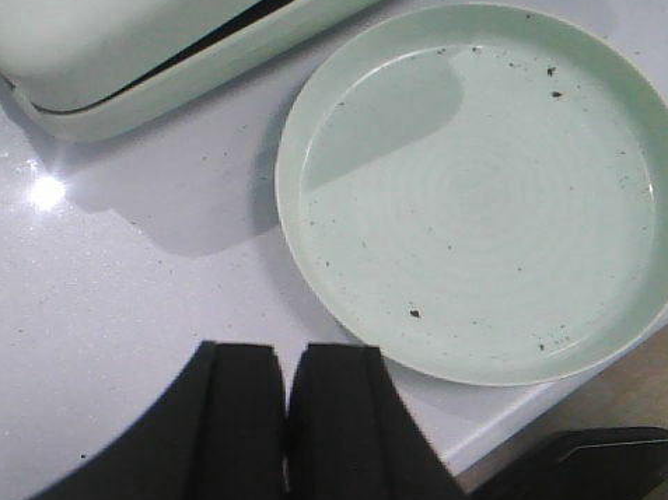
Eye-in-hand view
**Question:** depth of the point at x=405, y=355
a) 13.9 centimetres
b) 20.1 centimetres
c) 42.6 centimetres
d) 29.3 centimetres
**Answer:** d

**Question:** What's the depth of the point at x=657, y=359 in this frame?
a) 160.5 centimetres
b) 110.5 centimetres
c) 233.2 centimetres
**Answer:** b

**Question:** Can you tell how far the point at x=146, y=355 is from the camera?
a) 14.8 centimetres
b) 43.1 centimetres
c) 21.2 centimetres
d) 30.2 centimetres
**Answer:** d

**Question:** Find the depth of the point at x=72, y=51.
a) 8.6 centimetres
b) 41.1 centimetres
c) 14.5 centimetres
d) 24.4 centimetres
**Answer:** d

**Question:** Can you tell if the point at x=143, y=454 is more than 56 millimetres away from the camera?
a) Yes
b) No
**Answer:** a

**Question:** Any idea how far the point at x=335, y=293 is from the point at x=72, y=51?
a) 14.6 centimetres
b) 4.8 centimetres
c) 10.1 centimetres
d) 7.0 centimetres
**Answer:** a

